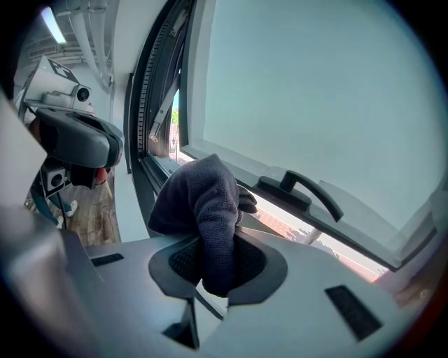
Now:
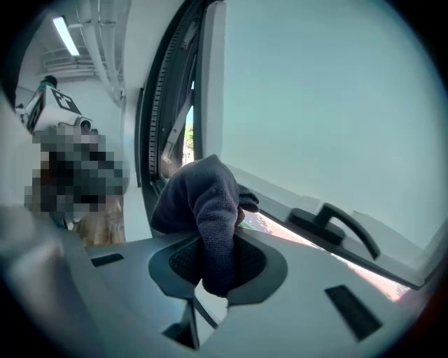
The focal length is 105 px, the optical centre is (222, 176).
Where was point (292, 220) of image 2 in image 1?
[260, 186]
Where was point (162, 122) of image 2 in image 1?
[150, 104]
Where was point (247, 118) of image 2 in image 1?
[225, 99]
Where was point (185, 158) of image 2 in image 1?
[171, 137]
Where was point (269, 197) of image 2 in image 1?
[241, 168]
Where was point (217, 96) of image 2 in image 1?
[200, 80]
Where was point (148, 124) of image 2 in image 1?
[137, 106]
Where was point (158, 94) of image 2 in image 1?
[147, 78]
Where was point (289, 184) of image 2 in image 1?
[259, 156]
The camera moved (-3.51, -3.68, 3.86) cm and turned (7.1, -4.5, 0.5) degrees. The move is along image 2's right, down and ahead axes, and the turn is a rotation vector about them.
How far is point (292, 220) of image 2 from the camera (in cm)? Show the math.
In image 1: (260, 186)
Lens distortion: too large to triangulate
Depth by eye ≈ 17.7 cm
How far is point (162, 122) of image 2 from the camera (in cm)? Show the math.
In image 1: (150, 104)
Lens distortion: too large to triangulate
Depth by eye ≈ 26.3 cm
